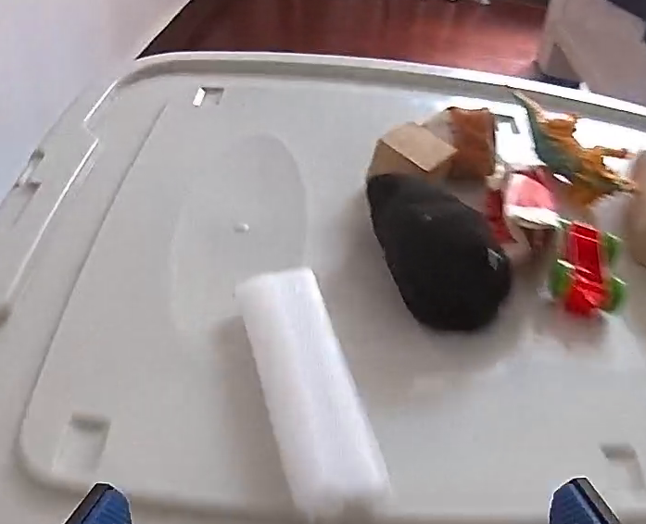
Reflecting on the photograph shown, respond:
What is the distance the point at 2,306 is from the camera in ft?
0.815

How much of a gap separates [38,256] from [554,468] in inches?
10.69

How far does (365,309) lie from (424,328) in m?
0.029

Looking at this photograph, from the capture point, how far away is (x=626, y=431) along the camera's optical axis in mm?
222

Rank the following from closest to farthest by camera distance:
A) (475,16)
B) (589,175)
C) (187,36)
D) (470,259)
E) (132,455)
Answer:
1. (132,455)
2. (470,259)
3. (589,175)
4. (187,36)
5. (475,16)

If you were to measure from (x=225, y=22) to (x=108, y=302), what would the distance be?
4.890ft

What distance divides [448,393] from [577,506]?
0.145 m

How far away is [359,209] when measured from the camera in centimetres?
32.3

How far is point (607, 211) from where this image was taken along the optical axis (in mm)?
349

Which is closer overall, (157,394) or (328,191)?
(157,394)

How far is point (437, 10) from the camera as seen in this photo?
5.714ft

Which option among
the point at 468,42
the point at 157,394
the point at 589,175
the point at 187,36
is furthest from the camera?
the point at 468,42

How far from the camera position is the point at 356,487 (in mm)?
182

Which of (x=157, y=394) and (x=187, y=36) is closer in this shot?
(x=157, y=394)

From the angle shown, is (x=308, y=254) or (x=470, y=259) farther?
(x=308, y=254)

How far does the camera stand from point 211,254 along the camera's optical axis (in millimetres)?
289

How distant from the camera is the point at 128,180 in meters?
0.330

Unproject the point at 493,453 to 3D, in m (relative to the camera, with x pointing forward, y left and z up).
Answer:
(0.213, -0.069, -0.076)

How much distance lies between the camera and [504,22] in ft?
5.658

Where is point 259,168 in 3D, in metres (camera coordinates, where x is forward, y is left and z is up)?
(0.347, 0.039, 0.058)

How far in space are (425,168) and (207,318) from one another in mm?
144

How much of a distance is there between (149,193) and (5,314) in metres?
0.112

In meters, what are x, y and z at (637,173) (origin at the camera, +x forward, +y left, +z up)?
(0.334, -0.205, 0.064)
